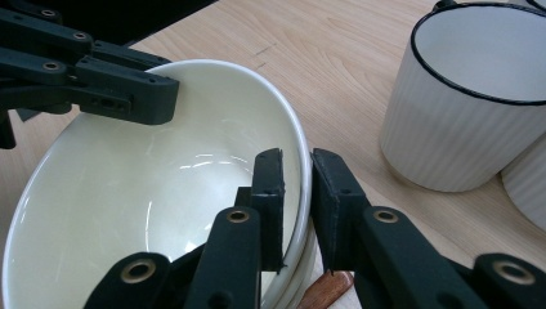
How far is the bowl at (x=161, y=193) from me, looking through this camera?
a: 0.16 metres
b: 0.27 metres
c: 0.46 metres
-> a
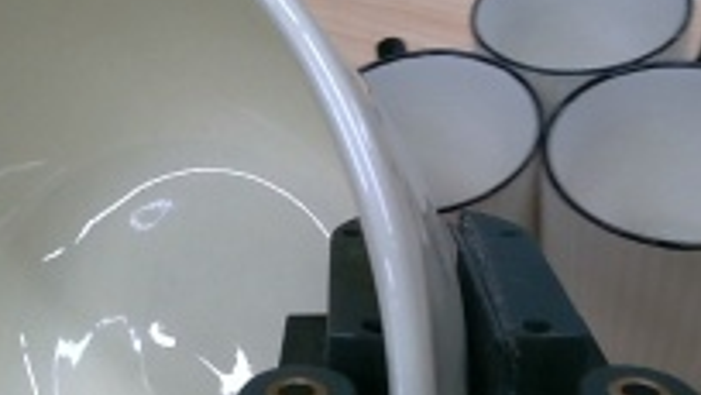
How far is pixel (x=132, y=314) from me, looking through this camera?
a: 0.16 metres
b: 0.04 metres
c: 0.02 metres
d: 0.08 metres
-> a
